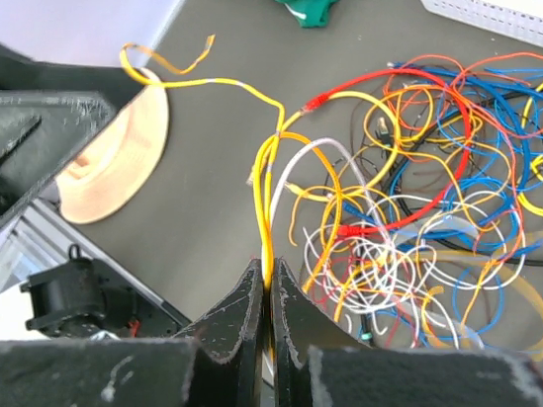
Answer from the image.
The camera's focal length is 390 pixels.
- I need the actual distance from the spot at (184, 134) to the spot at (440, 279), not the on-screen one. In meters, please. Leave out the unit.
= 0.428
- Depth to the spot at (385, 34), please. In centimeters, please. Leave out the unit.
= 53.5
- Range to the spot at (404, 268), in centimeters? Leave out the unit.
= 44.0
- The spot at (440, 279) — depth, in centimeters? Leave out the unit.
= 42.5
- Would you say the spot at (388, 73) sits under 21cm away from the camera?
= nope
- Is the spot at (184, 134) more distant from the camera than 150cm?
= nope
